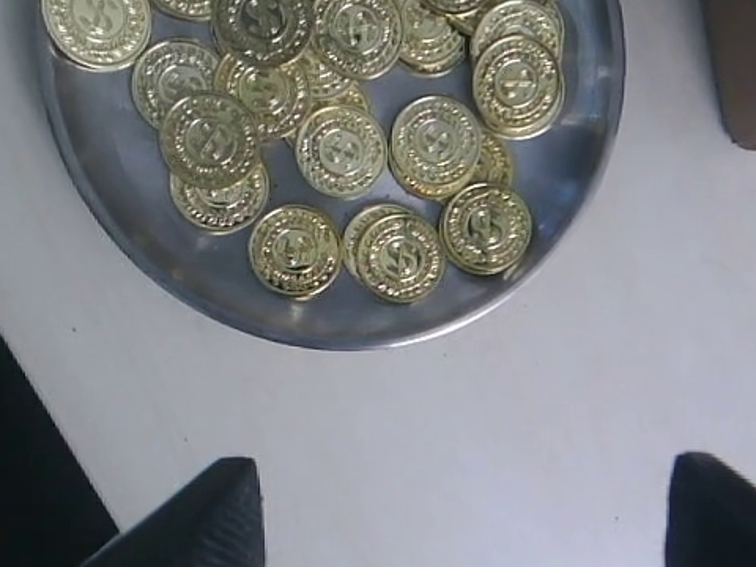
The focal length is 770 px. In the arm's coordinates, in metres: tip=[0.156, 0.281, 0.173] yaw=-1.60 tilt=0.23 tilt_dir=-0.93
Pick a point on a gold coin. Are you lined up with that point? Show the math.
Gold coin: at (95, 8)
Where the gripper would land: (368, 284)
Error right in the picture ~ -0.089 m
Error up in the picture ~ 0.093 m
Picture right, in the arm's axes = (cos(yaw), sin(yaw)) = (cos(-1.60), sin(-1.60)) = (-0.029, -1.000)
Picture up, in the arm's axes = (-sin(yaw), cos(yaw)) = (1.000, -0.029)
Move = error right * picture right + error up * picture up = -0.089 * (-0.029, -1.000) + 0.093 * (1.000, -0.029) = (0.096, 0.086) m
Target = tip + move = (0.156, 0.281) + (0.096, 0.086) = (0.252, 0.367) m
Length of the move = sqrt(0.096**2 + 0.086**2) = 0.129 m
Lined up (within 0.02 m)? 0.129 >= 0.02, so no
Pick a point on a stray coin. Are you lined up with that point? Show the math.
Stray coin: at (295, 252)
Where the gripper would land: (368, 284)
Error right in the picture ~ -0.026 m
Error up in the picture ~ 0.011 m
Picture right, in the arm's axes = (cos(yaw), sin(yaw)) = (cos(-1.60), sin(-1.60)) = (-0.029, -1.000)
Picture up, in the arm's axes = (-sin(yaw), cos(yaw)) = (1.000, -0.029)
Move = error right * picture right + error up * picture up = -0.026 * (-0.029, -1.000) + 0.011 * (1.000, -0.029) = (0.012, 0.026) m
Target = tip + move = (0.156, 0.281) + (0.012, 0.026) = (0.168, 0.307) m
Length of the move = sqrt(0.012**2 + 0.026**2) = 0.029 m
Lined up (within 0.02 m)? 0.029 >= 0.02, so no
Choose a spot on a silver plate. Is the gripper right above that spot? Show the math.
Silver plate: at (109, 150)
Where the gripper would land: (368, 284)
Error right in the picture ~ -0.088 m
Error up in the picture ~ 0.047 m
Picture right, in the arm's axes = (cos(yaw), sin(yaw)) = (cos(-1.60), sin(-1.60)) = (-0.029, -1.000)
Picture up, in the arm's axes = (-sin(yaw), cos(yaw)) = (1.000, -0.029)
Move = error right * picture right + error up * picture up = -0.088 * (-0.029, -1.000) + 0.047 * (1.000, -0.029) = (0.050, 0.087) m
Target = tip + move = (0.156, 0.281) + (0.050, 0.087) = (0.206, 0.368) m
Length of the move = sqrt(0.050**2 + 0.087**2) = 0.100 m
Lined up (within 0.02 m)? 0.100 >= 0.02, so no
